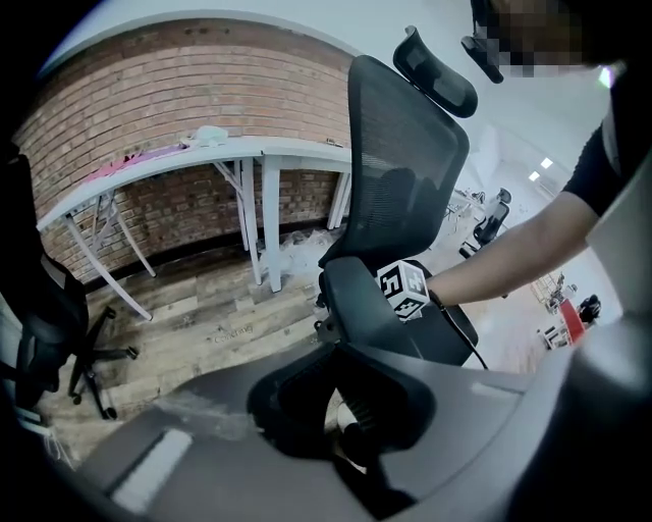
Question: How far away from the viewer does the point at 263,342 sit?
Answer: 69.2 cm

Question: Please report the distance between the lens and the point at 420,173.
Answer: 36.3 cm

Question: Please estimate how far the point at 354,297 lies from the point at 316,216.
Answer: 130.1 cm

